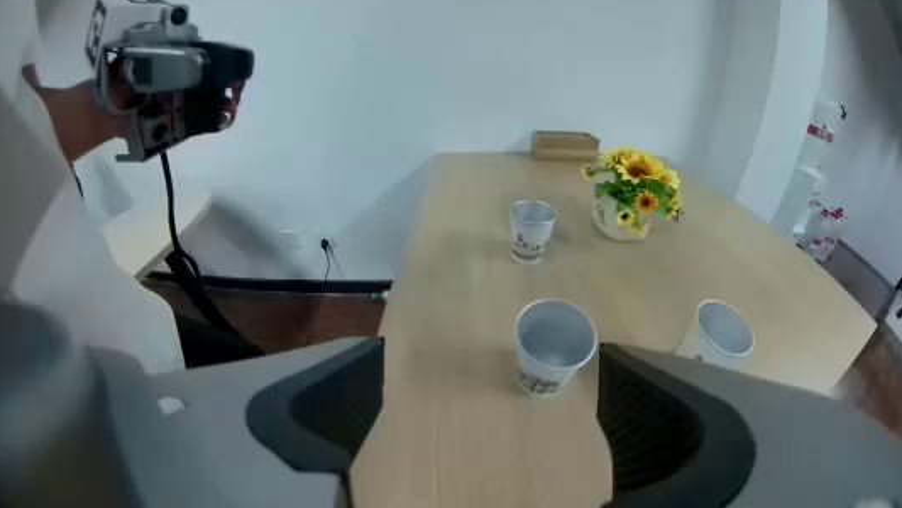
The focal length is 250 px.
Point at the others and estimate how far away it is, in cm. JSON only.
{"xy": [532, 229], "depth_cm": 38.5}
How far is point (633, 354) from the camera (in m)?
0.071
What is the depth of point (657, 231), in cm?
51.0
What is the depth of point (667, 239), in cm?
48.3
